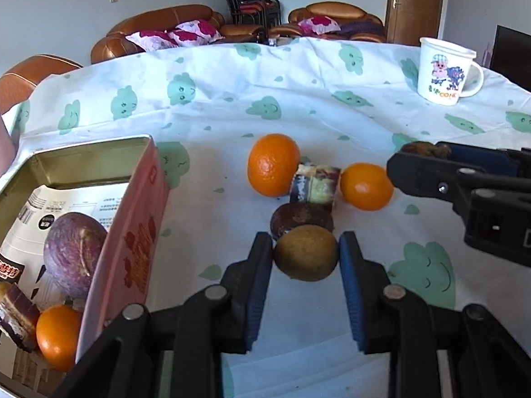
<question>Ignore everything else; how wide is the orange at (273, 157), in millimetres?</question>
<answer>about 34mm</answer>
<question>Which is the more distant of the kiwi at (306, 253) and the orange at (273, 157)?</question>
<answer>the orange</answer>
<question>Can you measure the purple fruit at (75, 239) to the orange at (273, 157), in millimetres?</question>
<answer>about 138mm</answer>
